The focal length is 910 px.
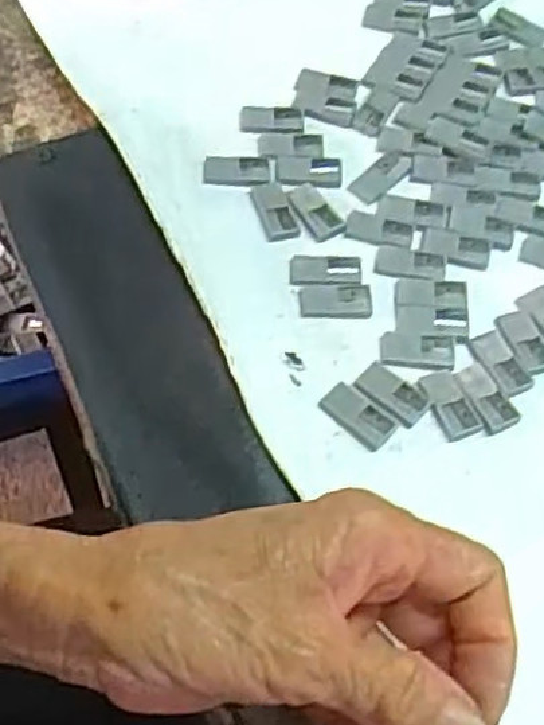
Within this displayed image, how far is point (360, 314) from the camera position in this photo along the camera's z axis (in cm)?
35.9

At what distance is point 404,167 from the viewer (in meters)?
0.40

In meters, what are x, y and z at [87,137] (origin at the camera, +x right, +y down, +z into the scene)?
(-0.077, -0.094, 0.384)

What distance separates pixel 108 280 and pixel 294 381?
0.270ft

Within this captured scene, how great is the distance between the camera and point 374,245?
0.38m

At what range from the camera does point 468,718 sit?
8.77 inches

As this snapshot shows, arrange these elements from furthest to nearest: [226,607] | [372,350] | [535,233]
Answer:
1. [535,233]
2. [372,350]
3. [226,607]

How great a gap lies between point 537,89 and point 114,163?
0.20 metres

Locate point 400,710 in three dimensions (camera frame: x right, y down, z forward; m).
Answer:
(0.031, 0.084, 0.219)

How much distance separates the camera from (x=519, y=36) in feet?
1.46

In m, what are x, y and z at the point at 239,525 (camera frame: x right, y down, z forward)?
(-0.008, 0.041, 0.226)

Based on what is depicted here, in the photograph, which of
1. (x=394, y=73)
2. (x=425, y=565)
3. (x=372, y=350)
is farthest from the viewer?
(x=394, y=73)

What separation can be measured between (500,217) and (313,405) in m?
0.12

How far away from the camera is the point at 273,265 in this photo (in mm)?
368

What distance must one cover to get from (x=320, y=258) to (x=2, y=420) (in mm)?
191

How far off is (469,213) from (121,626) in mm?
248

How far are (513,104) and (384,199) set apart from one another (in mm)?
86

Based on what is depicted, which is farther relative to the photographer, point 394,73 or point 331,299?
point 394,73

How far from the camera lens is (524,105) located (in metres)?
0.42

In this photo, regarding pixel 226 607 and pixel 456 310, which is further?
pixel 456 310

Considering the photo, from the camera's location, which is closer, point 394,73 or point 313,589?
point 313,589

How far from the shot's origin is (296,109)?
1.341 feet

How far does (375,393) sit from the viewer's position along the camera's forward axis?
0.34 metres
